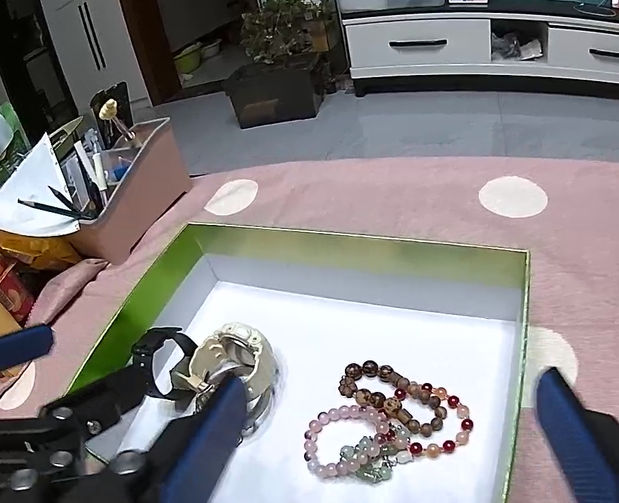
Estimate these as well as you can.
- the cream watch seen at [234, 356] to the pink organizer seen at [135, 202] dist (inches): 10.7
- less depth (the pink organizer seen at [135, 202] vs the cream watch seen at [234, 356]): cream watch
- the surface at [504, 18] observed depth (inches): 52.7
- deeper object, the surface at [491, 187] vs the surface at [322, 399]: surface at [491, 187]
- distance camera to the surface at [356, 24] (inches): 61.1
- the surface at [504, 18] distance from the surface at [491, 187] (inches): 54.1
